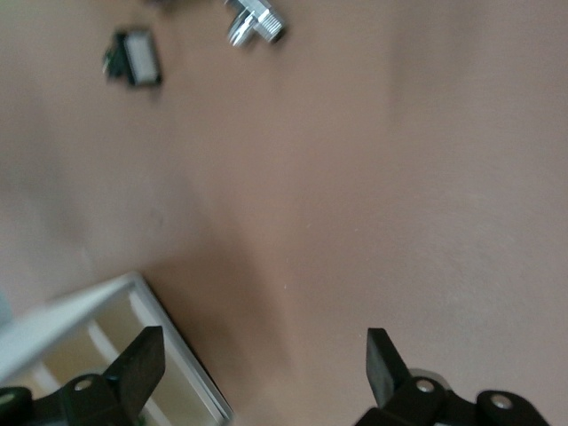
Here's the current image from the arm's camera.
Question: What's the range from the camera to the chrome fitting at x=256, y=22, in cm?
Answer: 26.2 centimetres

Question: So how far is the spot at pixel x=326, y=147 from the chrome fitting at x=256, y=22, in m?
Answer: 0.112 metres

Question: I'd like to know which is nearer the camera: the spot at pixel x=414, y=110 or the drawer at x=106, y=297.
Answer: the spot at pixel x=414, y=110

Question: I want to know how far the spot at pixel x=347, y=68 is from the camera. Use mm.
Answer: 266 millimetres

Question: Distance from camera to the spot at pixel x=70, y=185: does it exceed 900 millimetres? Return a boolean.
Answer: false

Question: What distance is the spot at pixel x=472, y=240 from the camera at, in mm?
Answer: 279 millimetres

